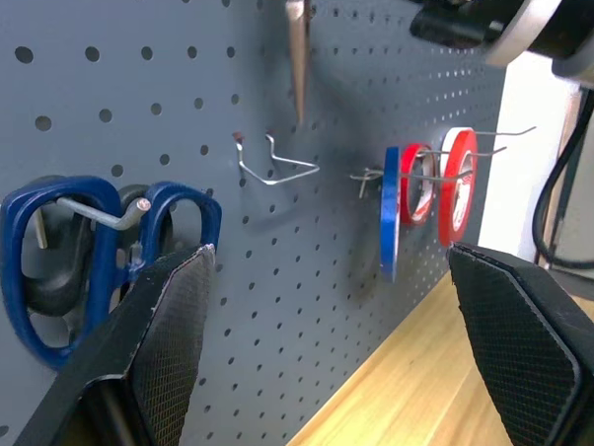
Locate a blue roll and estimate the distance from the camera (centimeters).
[390, 214], 30.1 cm
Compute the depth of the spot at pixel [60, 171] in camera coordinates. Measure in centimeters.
15.2 cm
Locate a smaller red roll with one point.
[413, 186]
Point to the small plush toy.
small plush toy not found
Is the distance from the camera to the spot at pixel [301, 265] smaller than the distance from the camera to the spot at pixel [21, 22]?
no
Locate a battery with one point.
not found
